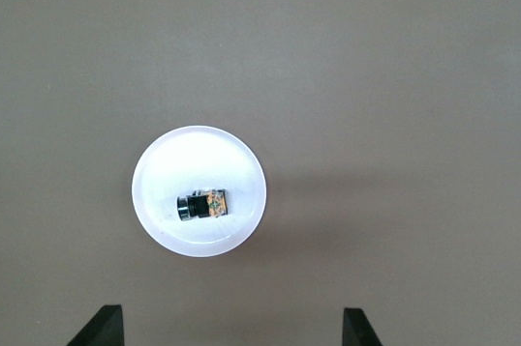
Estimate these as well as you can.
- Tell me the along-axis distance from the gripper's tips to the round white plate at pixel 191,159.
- Around 14.5 in
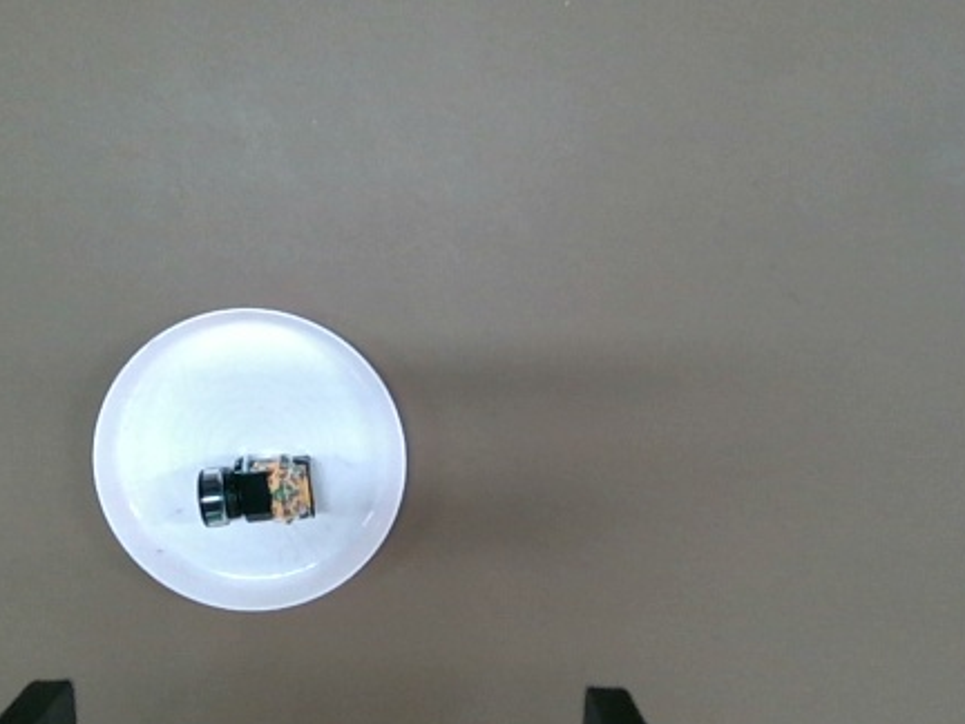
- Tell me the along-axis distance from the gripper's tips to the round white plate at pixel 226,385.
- Around 14.2 in
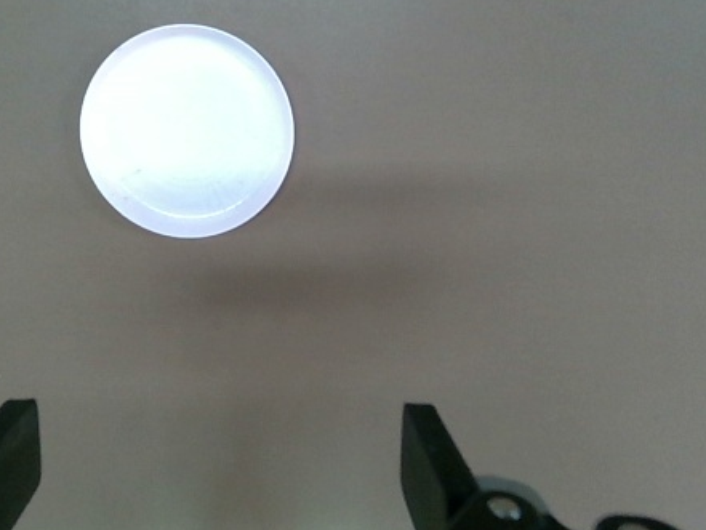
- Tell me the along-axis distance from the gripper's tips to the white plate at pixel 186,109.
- Around 15.6 in
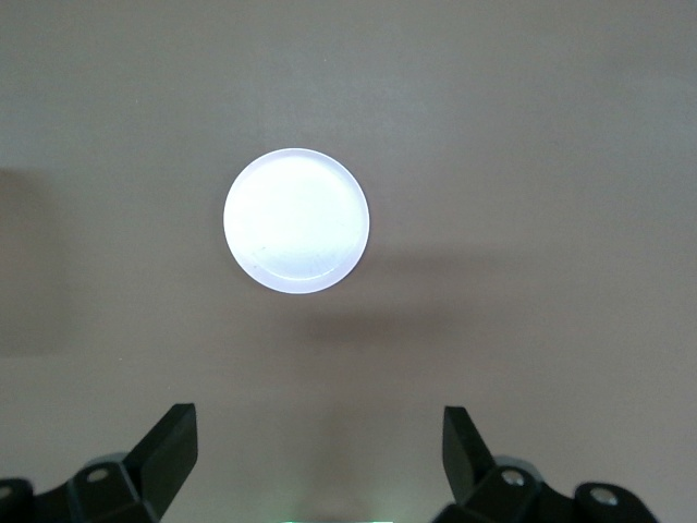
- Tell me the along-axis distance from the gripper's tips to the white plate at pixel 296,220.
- Around 15.6 in
